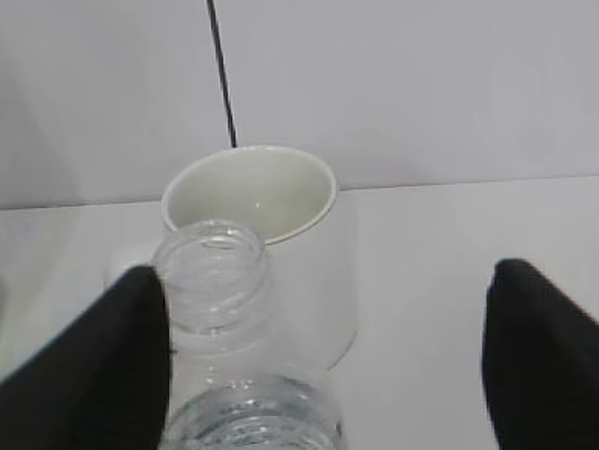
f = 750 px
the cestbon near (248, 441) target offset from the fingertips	left: 19 millimetres, down: 66 millimetres, forward: 43 millimetres
